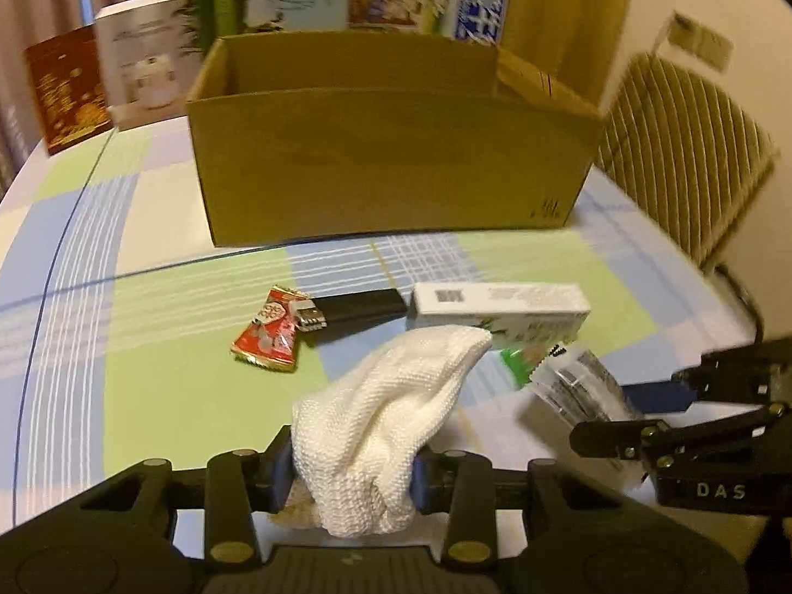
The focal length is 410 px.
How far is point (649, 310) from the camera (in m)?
0.305
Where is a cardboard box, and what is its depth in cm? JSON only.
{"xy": [318, 135], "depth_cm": 24.7}
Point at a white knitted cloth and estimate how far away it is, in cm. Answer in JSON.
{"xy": [357, 432], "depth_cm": 11.9}
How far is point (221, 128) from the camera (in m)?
0.229
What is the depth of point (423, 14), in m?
0.476
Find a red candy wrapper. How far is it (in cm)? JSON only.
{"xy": [266, 343], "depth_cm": 24.5}
